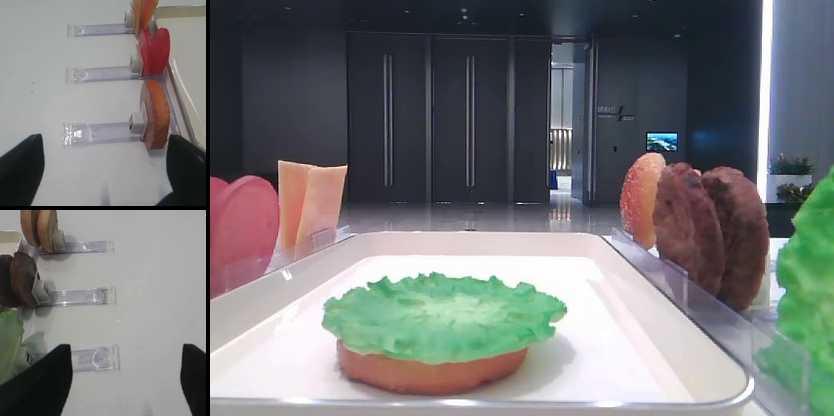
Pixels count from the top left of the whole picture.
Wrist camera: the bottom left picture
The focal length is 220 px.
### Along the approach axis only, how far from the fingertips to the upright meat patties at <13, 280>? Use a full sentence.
Depth-wise, along the approach, the upright meat patties at <13, 280> lies in front of the fingers by 22 cm.

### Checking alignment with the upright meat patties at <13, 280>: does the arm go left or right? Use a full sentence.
With respect to the fingers, the upright meat patties at <13, 280> is located on the left.

